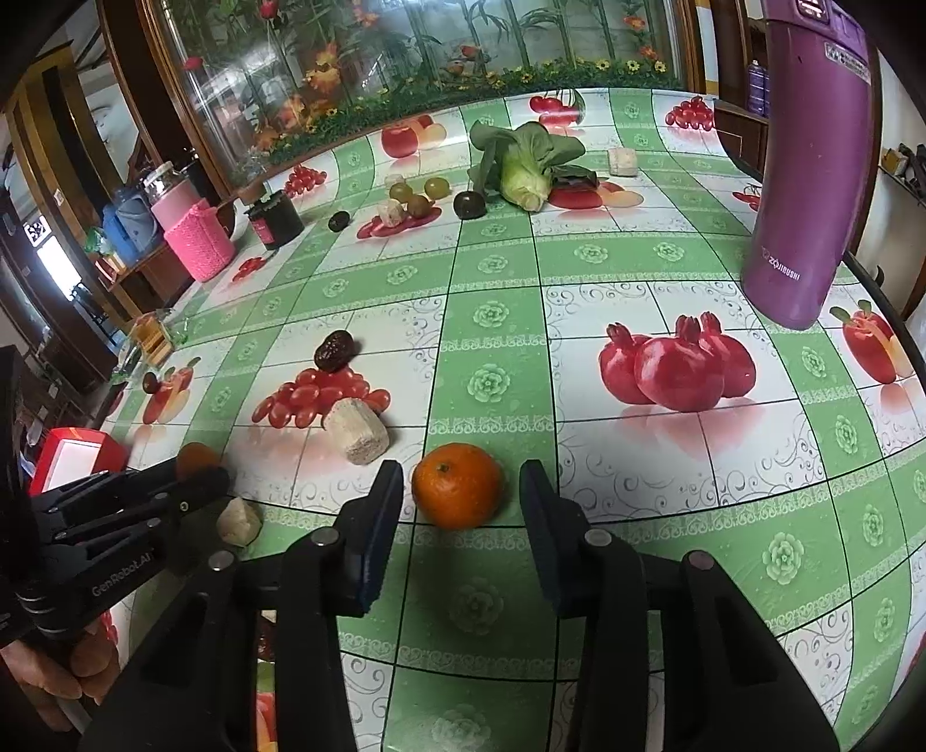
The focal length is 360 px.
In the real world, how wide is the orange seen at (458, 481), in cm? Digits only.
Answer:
3.2
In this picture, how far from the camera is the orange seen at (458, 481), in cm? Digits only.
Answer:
11.8
